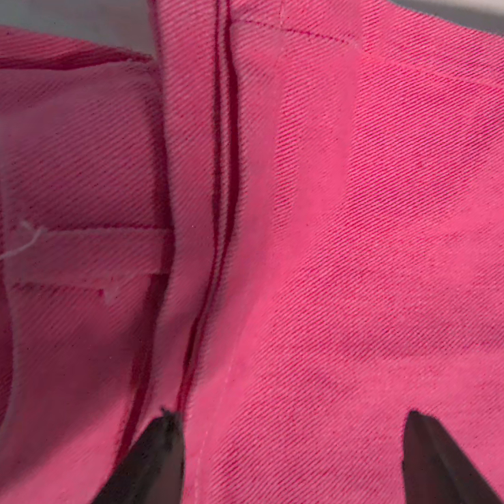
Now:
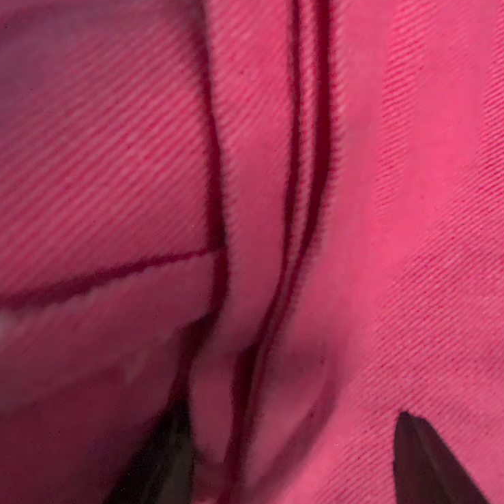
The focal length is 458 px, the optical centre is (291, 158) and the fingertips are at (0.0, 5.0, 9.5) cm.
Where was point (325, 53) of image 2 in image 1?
[235, 122]
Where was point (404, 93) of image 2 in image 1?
[290, 152]
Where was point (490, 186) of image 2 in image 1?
[354, 222]
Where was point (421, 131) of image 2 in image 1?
[304, 178]
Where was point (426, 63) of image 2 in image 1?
[304, 134]
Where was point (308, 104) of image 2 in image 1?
[225, 150]
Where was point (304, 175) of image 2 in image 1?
[224, 192]
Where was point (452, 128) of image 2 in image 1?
[326, 179]
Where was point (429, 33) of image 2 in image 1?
[304, 116]
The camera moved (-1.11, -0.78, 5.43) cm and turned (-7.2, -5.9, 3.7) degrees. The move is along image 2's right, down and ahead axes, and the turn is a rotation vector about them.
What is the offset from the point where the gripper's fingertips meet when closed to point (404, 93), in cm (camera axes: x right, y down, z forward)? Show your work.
Same point in image 1: (290, 152)
Lens distortion: small
Corrected for the turn = (290, 152) rotated by (7.2, 5.9, -3.7) degrees = (335, 92)
Disparity in x = 335 - 404 = -69 px
Pixels from centre = 335 - 291 = 44 px
Depth = (focal length · move right - pixels from centre · move ahead) / disparity = (458 · (-1.11) - 44 · 5.43) / (-69) = (-508.38 - 238.92) / (-69) = -747.3 / (-69) = 10.8 cm
Right of the camera = (x - centre x) · depth / focal length = (404 - 291) · 10.8 / 458 = 2.7 cm
Down from the camera = (y - centre y) · depth / focal length = (93 - 158) · 10.8 / 458 = -1.5 cm
From the fingertips = (right, down, depth) - fingertips = (2.7, -1.5, 10.8) - (0.0, 5.0, 9.5) = (2.7, -6.5, 1.3) cm
Between the fingers? no
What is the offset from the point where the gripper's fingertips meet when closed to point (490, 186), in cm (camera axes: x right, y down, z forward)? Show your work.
Same point in image 1: (354, 222)
Lens distortion: small
Corrected for the turn = (354, 222) rotated by (7.2, 5.9, -3.7) degrees = (404, 159)
Disparity in x = 404 - 490 = -86 px
Pixels from centre = 404 - 291 = 113 px
Depth = (focal length · move right - pixels from centre · move ahead) / disparity = (458 · (-1.11) - 113 · 5.43) / (-86) = (-508.38 - 613.59) / (-86) = -1121.97 / (-86) = 13.0 cm
Right of the camera = (x - centre x) · depth / focal length = (490 - 291) · 13.0 / 458 = 5.6 cm
Down from the camera = (y - centre y) · depth / focal length = (186 - 158) · 13.0 / 458 = 0.8 cm
From the fingertips = (right, down, depth) - fingertips = (5.6, 0.8, 13.0) - (0.0, 5.0, 9.5) = (5.6, -4.2, 3.5) cm
Between the fingers? no
